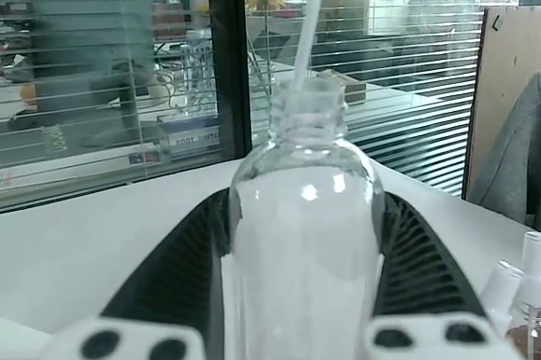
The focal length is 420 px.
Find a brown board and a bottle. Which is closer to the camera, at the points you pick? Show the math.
Brown board: pixel (526, 39), depth ≈ 106.3 cm
Bottle: pixel (306, 203), depth ≈ 11.4 cm
Compare the depths: 11.4 < 106.3
Answer: bottle
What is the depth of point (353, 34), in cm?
96.6
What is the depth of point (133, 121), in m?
0.76
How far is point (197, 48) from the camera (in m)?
0.80
